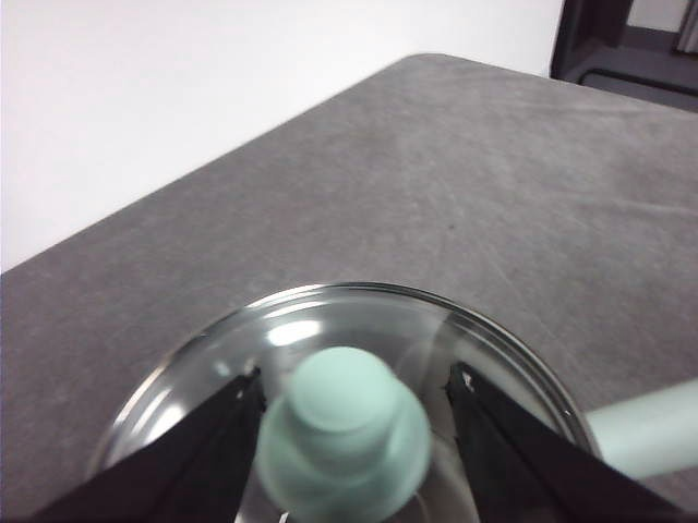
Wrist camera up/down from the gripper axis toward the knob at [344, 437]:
down
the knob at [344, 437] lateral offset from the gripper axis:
left by 3 mm
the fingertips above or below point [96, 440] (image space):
above
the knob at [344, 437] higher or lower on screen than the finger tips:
lower
